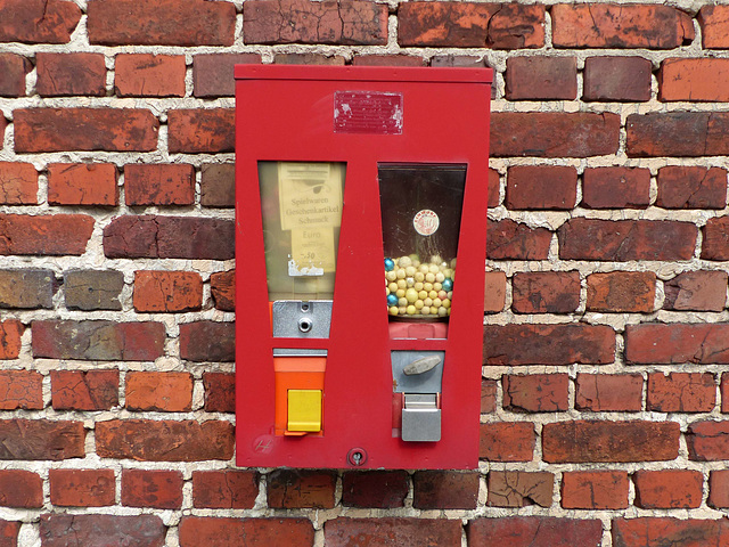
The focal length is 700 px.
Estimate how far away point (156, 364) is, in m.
1.240
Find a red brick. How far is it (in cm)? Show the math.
Location: (84, 130)
Edges: (15, 129), (158, 130)
Apparent size = sqrt((158 - 15)**2 + (130 - 129)**2) = 143 px
True size ~ 25.0 cm
Depth = focal length * true size / apparent size = 700 * 25.0 / 143 = 122.4 cm
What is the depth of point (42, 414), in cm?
124.2
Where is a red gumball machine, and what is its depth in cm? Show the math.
Location: (361, 263)
Edges: (354, 465), (365, 68)
Apparent size = sqrt((365 - 354)**2 + (465 - 68)**2) = 397 px
True size ~ 60.1 cm
Depth = focal length * true size / apparent size = 700 * 60.1 / 397 = 106.0 cm
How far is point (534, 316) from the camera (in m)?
1.239
